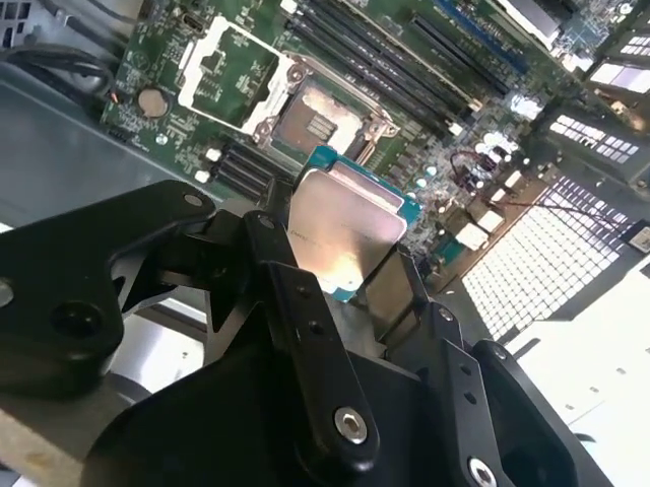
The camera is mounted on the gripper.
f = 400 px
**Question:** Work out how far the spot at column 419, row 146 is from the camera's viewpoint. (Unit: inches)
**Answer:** 12.5in

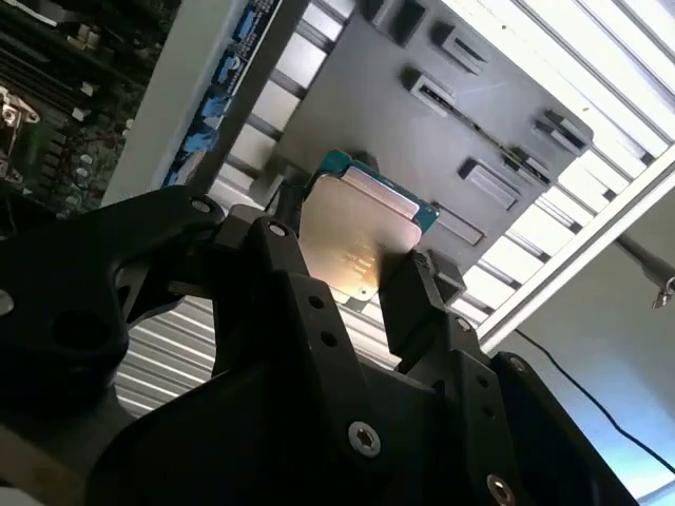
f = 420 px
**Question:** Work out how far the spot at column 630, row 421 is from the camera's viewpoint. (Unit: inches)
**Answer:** 74.9in

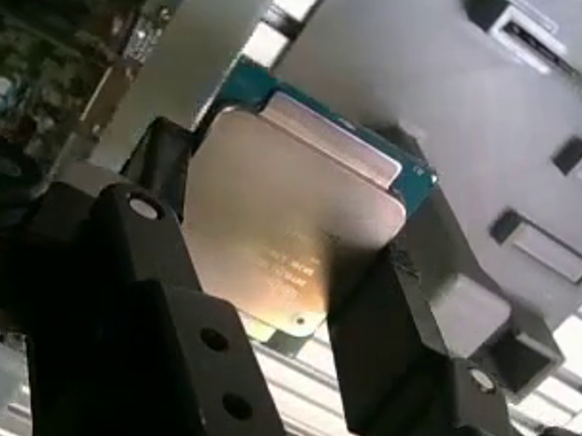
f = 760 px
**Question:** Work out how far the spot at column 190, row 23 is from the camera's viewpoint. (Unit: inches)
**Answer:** 6.7in

